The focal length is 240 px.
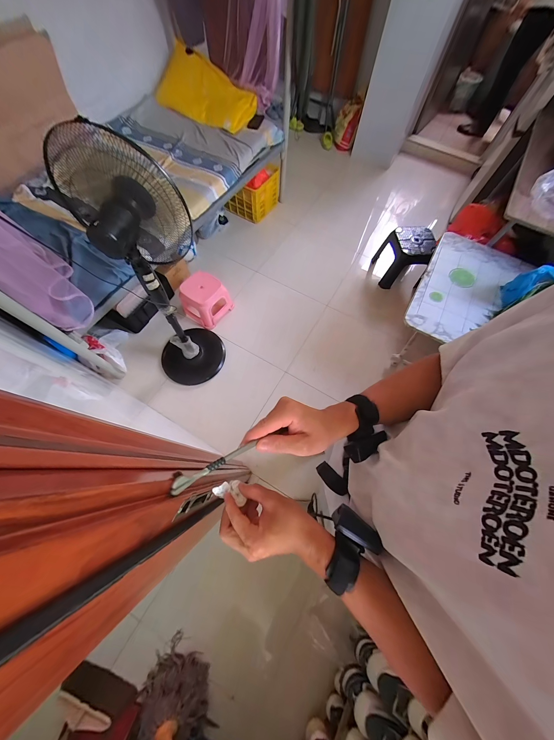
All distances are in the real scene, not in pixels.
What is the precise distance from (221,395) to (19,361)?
3.116ft

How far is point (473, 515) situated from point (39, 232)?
1.792 m

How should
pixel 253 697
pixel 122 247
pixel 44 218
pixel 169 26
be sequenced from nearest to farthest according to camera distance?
pixel 122 247 → pixel 253 697 → pixel 44 218 → pixel 169 26

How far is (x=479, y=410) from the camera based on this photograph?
0.230 meters

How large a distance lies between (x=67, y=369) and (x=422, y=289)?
1701 millimetres

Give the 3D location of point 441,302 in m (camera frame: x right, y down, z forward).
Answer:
(0.759, -0.310, 1.097)

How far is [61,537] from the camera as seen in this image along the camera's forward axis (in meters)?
0.117

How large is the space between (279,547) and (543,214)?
64.37 inches

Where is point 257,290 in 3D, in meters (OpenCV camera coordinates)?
(-0.130, -0.521, 1.595)

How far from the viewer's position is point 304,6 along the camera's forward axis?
3.599ft

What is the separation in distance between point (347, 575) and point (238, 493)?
0.177 metres

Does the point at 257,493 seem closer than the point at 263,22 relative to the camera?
Yes

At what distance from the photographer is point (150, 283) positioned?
0.923m

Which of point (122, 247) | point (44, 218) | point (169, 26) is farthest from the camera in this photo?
point (169, 26)

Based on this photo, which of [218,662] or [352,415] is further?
[218,662]

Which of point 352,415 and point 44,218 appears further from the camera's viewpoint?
point 44,218

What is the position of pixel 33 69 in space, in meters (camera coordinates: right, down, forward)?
(-1.053, -1.297, 1.059)

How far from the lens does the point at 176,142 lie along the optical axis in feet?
4.697

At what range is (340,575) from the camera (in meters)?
0.302

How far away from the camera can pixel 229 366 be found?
1604mm

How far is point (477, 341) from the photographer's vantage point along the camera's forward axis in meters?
0.311

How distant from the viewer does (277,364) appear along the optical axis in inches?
61.35

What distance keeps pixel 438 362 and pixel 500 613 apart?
0.980 feet
